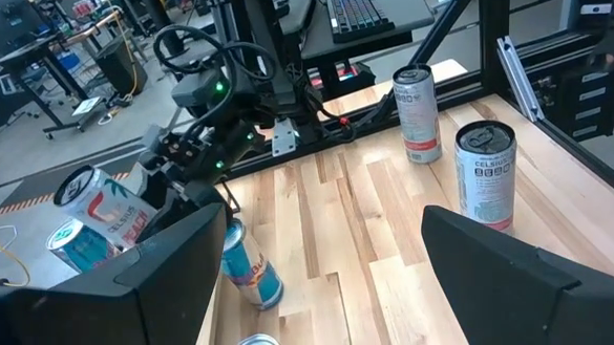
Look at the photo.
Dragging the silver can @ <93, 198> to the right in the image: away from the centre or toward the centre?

toward the centre

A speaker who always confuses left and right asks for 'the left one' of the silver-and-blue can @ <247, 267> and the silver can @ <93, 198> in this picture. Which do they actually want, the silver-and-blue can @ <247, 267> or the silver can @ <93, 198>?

the silver-and-blue can

